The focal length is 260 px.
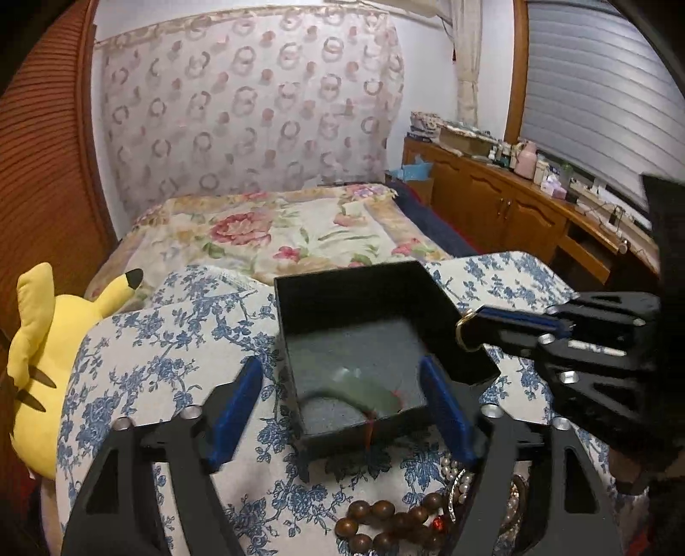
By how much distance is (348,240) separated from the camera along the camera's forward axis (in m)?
0.928

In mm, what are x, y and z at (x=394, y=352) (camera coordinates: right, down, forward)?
(45, 53, 221)

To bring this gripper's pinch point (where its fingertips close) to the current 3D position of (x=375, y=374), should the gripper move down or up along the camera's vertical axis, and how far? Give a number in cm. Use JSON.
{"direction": "down", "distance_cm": 3.2}

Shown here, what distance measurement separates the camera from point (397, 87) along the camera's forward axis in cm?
158.8

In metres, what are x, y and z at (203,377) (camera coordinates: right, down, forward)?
(-0.116, 0.072, 0.190)

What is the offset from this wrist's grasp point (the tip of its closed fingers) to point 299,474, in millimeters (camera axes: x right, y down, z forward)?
(-28, 86, 10)

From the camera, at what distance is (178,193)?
1.612 meters

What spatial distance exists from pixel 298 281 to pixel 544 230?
4.434 ft

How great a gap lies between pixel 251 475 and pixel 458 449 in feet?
0.460

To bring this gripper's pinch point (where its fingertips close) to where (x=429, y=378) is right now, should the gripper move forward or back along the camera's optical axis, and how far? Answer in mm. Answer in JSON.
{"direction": "back", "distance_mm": 32}

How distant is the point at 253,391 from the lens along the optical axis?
3.81 inches

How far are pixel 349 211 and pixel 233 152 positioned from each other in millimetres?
1151

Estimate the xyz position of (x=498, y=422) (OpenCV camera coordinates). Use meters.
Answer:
(0.049, 0.041, 0.064)

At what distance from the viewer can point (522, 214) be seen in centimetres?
111.7

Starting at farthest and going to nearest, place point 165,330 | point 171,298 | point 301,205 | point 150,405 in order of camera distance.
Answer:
point 301,205
point 171,298
point 165,330
point 150,405

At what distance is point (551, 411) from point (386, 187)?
1385 millimetres

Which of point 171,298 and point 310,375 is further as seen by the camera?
point 171,298

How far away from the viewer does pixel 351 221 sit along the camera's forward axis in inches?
41.13

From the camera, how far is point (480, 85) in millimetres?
1382

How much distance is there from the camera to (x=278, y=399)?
7.24 inches

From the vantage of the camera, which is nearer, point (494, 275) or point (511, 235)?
point (494, 275)

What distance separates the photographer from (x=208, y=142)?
147.5 centimetres

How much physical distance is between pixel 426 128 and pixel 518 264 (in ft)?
6.254

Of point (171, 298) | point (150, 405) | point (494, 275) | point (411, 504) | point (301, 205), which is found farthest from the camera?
point (301, 205)

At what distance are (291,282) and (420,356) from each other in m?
0.126

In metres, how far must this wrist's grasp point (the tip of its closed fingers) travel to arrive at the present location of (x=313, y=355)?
0.088

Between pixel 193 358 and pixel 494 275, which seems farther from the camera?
pixel 494 275
